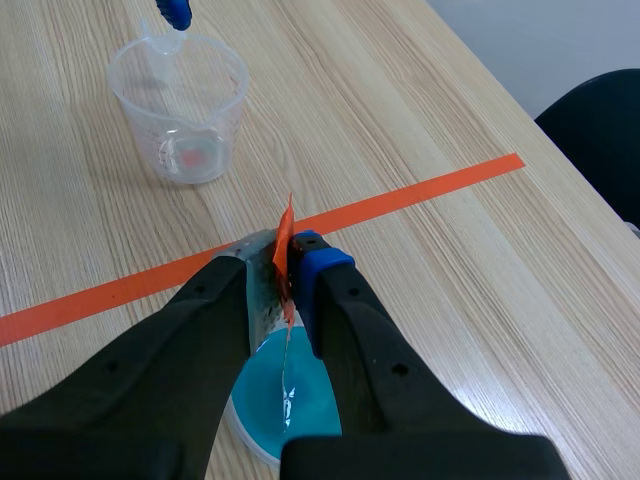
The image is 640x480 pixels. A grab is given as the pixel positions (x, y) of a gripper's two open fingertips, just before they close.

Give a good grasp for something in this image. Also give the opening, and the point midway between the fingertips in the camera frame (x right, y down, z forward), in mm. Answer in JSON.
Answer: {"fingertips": [[97, 77], [166, 93]], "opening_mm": 52, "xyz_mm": [-149, -117, 298]}

